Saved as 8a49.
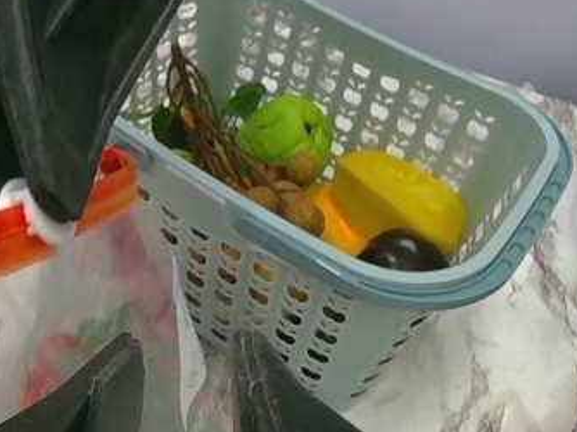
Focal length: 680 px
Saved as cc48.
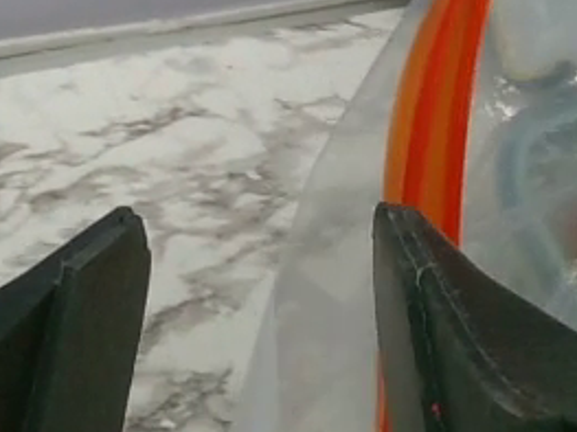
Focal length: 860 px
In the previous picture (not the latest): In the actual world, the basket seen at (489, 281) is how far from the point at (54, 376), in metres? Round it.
approx 0.23 m

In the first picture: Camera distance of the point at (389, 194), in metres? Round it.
That's 0.46 m.

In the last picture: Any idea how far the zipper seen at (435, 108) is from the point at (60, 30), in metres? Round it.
It's about 0.58 m.

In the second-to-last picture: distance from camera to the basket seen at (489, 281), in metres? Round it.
Close to 0.33 m.

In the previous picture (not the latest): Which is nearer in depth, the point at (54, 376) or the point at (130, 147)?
The point at (54, 376) is in front.

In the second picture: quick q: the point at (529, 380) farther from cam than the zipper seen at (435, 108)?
No

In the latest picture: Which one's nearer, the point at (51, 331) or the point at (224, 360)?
The point at (51, 331), by the look of it.

